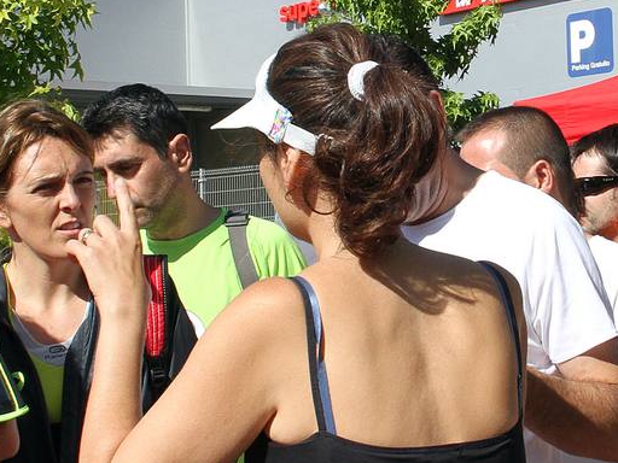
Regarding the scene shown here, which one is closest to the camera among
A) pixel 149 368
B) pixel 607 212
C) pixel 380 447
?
pixel 380 447

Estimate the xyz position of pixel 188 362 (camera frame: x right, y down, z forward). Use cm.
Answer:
(-16, 18, 189)

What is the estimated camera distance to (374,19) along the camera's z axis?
57.3ft

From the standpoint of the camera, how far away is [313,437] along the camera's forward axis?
186 centimetres

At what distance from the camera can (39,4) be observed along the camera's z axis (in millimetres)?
10309

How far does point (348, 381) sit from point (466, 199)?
2.68ft

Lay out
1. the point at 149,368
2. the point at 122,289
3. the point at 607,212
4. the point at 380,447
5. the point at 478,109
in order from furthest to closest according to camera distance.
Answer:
the point at 478,109
the point at 607,212
the point at 149,368
the point at 122,289
the point at 380,447

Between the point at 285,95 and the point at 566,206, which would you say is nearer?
the point at 285,95

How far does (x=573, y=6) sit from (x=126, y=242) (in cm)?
2231

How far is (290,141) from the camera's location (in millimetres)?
1983

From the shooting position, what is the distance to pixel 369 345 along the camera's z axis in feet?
6.24

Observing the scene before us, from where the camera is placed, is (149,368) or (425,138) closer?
(425,138)

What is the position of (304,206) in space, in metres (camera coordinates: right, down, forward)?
(0.00, -0.04, 2.03)

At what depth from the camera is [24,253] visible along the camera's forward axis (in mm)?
3250

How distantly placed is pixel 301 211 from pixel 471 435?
438 mm

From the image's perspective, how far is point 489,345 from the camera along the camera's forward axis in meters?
1.98

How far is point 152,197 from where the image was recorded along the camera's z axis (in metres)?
3.97

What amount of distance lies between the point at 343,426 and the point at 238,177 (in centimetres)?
1534

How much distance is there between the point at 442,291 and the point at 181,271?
2035 millimetres

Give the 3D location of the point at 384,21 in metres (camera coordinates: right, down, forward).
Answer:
(0.97, -2.69, 17.48)

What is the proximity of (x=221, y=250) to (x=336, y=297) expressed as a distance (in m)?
2.04

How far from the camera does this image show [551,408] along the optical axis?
2.24 meters
